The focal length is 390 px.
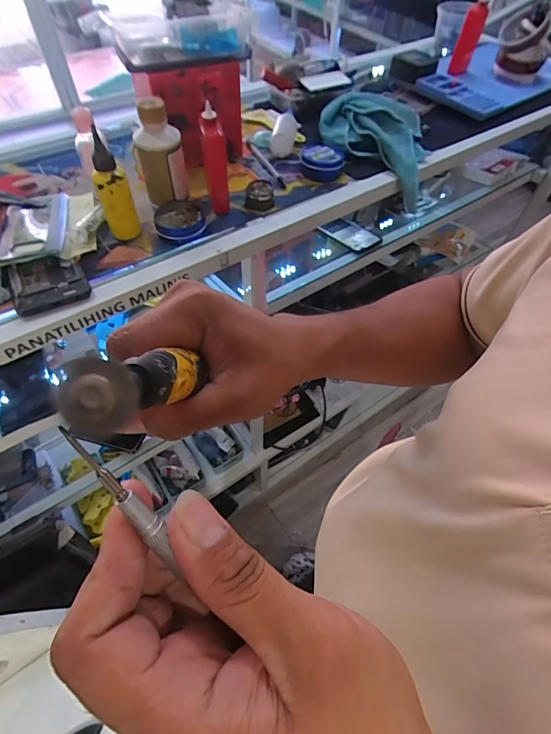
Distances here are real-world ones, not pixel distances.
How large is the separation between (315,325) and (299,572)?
112.5 centimetres

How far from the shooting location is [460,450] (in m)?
0.207

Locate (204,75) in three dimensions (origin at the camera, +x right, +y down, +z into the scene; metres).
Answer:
(-0.088, -0.362, 0.487)

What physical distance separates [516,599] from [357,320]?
0.191 meters

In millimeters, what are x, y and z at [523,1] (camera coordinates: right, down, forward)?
(883, -1303, 1393)

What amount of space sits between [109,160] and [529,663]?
1.622 ft

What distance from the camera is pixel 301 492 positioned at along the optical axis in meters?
1.379

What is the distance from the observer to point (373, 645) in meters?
0.129

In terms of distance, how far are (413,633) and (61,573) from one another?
0.687 m

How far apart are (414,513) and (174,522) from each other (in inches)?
6.62

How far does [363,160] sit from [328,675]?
2.126 ft

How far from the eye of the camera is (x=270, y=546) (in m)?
1.261

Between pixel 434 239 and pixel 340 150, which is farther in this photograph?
pixel 434 239

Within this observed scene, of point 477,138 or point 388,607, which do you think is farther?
point 477,138

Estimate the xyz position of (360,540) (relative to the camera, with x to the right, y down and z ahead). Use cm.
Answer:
(6.5, 13.3, 30.0)

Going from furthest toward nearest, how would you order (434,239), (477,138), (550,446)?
(434,239) > (477,138) > (550,446)

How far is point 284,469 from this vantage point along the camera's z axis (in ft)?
4.537

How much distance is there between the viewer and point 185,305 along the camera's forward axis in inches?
7.81

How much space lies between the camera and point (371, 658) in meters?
0.125

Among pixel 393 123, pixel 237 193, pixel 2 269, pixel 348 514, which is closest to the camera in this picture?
pixel 348 514

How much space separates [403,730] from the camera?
0.392 ft

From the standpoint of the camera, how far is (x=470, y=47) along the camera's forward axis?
2.573ft

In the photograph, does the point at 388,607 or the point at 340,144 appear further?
the point at 340,144
